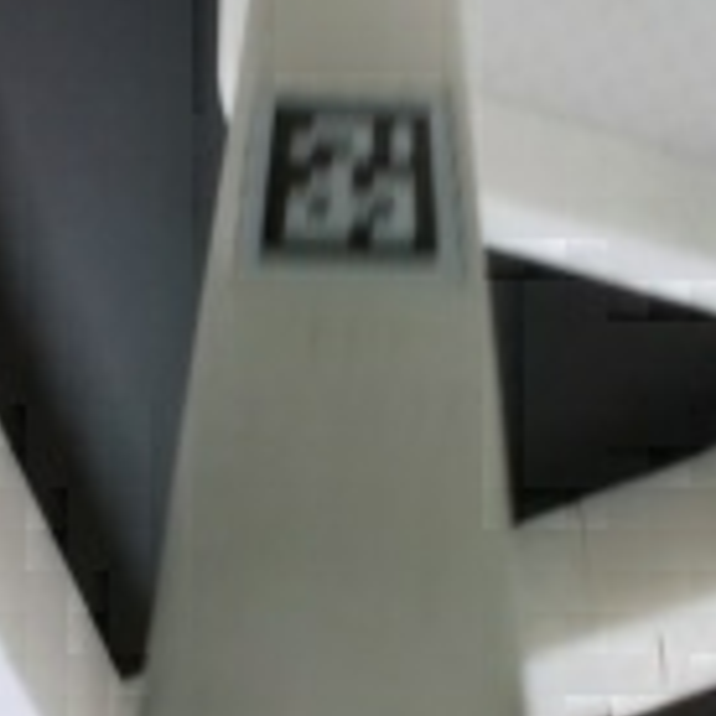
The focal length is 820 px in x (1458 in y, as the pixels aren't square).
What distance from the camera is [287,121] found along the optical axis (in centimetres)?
10.7

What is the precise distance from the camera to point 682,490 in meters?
0.225

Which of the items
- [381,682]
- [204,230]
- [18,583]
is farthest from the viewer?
[18,583]

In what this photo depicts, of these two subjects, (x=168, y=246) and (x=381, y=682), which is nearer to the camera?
(x=381, y=682)

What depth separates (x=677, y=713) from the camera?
26.8 centimetres

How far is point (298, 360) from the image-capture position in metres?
0.085

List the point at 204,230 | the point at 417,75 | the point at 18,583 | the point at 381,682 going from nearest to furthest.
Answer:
the point at 381,682, the point at 417,75, the point at 204,230, the point at 18,583

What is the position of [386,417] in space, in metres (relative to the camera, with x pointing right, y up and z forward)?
(0.003, -0.003, 0.081)

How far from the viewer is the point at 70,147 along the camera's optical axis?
0.206 m

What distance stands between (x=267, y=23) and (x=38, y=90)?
103mm

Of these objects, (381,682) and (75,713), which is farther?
(75,713)

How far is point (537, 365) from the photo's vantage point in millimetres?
221

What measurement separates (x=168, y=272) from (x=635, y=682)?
5.50 inches

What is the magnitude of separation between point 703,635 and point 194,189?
0.147m

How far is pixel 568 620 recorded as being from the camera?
0.724 ft

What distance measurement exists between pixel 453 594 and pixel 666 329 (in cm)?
16.3

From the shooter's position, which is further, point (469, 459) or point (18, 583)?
point (18, 583)

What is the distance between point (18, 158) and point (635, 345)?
159 millimetres

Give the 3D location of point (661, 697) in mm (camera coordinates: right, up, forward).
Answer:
(84, -53, 220)

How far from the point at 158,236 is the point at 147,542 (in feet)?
0.211

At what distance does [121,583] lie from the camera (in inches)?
10.23

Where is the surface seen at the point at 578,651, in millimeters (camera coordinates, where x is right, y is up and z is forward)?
(60, -45, 217)

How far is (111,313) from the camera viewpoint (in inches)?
8.79
